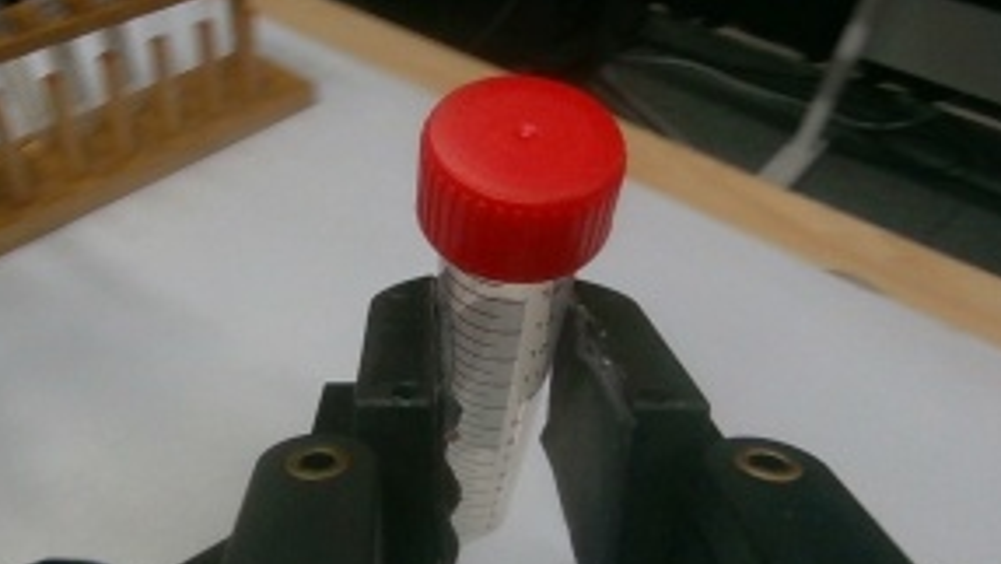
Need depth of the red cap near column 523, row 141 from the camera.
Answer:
66 millimeters.
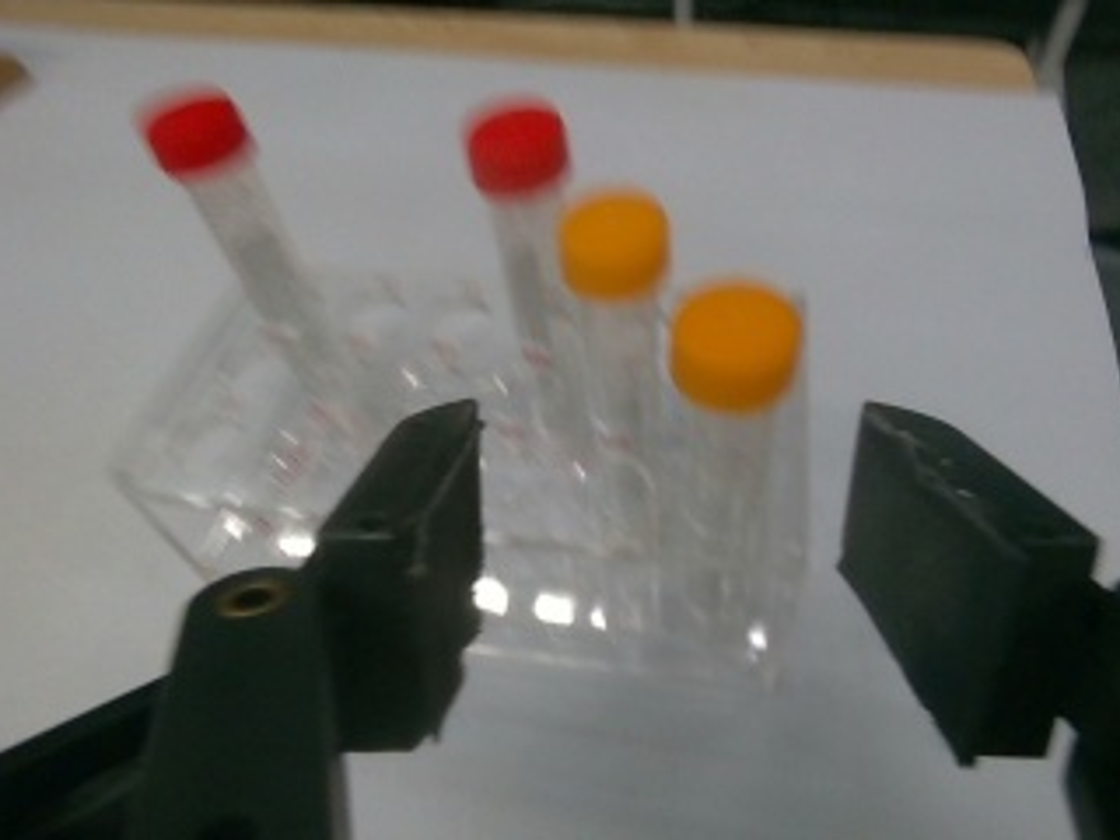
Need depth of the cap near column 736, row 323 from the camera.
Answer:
123 millimeters.
